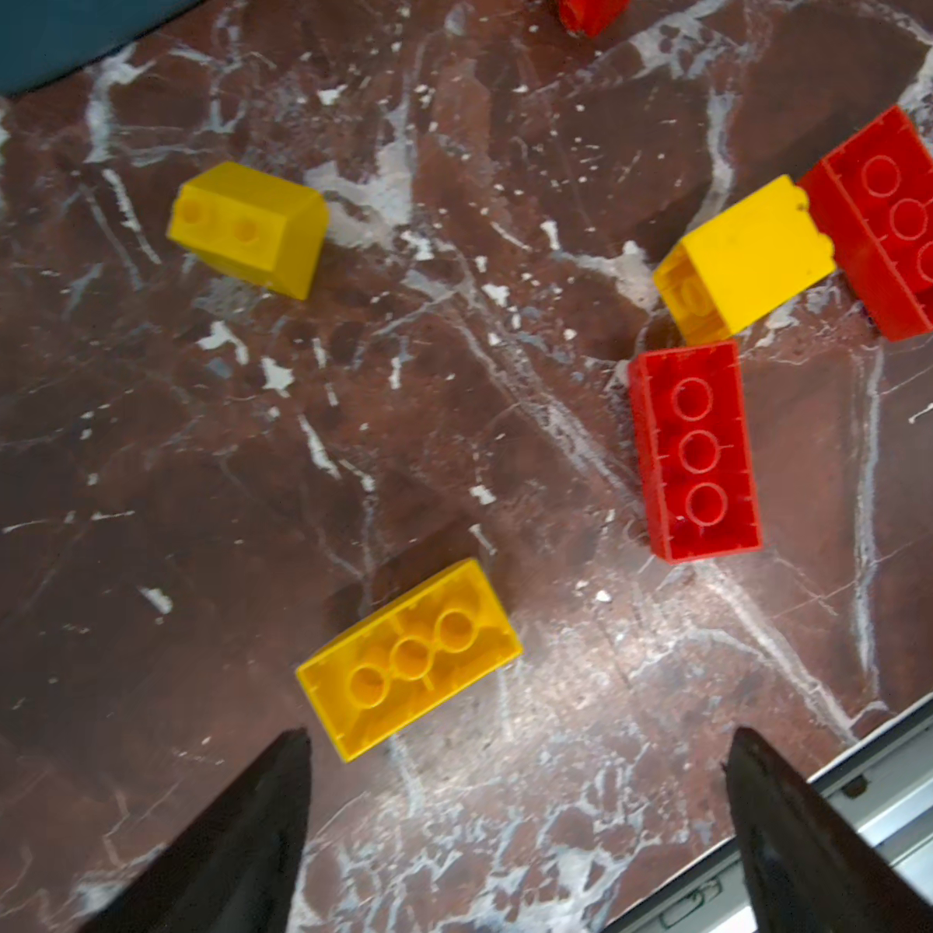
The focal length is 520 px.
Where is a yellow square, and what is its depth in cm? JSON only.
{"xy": [743, 258], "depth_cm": 16.0}
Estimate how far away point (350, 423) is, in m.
0.185
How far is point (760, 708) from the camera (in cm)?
19.2
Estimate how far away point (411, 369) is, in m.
0.186
